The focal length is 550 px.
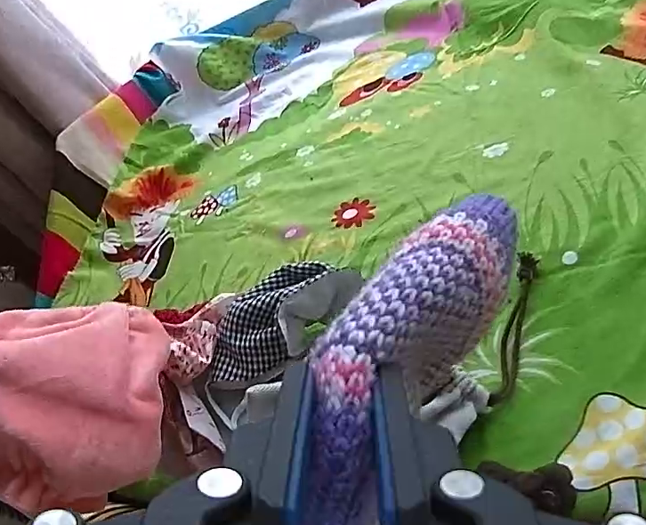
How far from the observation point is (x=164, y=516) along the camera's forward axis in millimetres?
75

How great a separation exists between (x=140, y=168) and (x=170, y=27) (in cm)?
26.7

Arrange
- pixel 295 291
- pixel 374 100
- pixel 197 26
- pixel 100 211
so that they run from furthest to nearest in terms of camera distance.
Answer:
pixel 197 26 > pixel 100 211 > pixel 374 100 > pixel 295 291

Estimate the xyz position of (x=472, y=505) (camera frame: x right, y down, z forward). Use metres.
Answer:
(0.022, 0.037, 0.076)

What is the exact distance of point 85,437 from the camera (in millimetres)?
243

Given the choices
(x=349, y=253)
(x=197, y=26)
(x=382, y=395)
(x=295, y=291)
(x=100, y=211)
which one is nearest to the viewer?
(x=382, y=395)

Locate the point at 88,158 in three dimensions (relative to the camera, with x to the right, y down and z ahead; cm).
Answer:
(-28.4, -12.2, 61.1)

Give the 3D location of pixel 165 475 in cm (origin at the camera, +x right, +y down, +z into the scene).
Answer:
(-10.2, 13.8, 32.5)

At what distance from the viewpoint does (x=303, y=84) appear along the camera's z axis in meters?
0.640

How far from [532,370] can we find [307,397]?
0.223m

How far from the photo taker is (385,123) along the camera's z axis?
1.659 feet

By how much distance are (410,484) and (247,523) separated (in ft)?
0.087

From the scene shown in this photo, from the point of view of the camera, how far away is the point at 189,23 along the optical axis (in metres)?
0.766

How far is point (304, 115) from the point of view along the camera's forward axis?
59.6 centimetres

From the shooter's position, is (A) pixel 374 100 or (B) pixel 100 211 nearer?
(A) pixel 374 100

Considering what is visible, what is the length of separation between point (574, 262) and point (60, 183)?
532 millimetres

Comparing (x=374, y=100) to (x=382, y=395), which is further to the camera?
(x=374, y=100)

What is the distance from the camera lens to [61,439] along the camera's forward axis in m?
0.237

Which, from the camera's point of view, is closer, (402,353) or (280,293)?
(402,353)

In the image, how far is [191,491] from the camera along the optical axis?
81mm

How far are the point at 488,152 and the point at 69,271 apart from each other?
0.450 metres

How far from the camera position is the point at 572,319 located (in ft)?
0.969

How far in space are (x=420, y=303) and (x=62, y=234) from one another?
54.7cm
